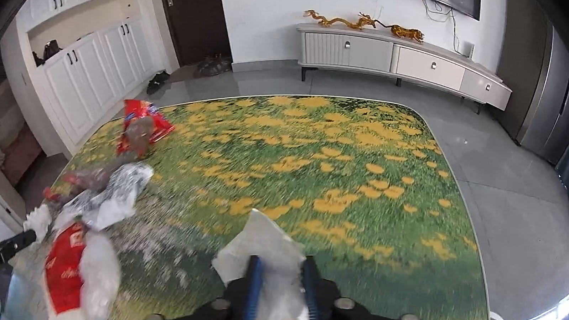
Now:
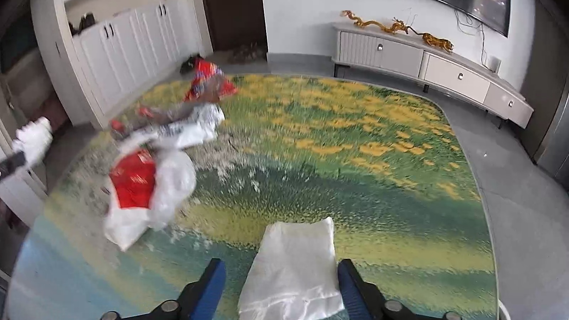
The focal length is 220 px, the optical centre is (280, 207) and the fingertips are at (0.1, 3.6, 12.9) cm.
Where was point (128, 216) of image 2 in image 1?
out of view
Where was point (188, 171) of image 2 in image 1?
[108, 266]
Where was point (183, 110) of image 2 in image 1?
[104, 176]
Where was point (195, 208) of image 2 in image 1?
[126, 306]
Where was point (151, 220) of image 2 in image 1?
out of view
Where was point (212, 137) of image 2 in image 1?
[131, 214]
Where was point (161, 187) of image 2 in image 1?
[85, 287]
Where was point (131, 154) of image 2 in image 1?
[64, 236]
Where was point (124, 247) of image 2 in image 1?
out of view
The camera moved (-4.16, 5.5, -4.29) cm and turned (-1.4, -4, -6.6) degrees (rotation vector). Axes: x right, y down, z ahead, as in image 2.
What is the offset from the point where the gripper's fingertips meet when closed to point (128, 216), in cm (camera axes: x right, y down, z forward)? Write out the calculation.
Same point in image 1: out of view, so can't triangulate
Depth by eye ≈ 13.5 cm
Right of the camera ≈ -11.4 cm
Down from the camera ≈ 0.7 cm
Offset = (right, down, depth) - fingertips = (-11.4, 0.7, 13.5) - (0.1, 3.6, 12.9) = (-11.5, -2.9, 0.6) cm
Between the fingers? no
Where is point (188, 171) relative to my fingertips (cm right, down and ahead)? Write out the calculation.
Same point in image 1: (108, 266)
Lens distortion: too large to triangulate
Depth by eye ≈ 16.4 cm
Right of the camera ≈ -7.4 cm
Down from the camera ≈ -2.9 cm
Offset = (right, down, depth) - fingertips = (-7.4, -2.9, 16.4) - (0.1, 3.6, 12.9) = (-7.5, -6.5, 3.5) cm
Between the fingers? no
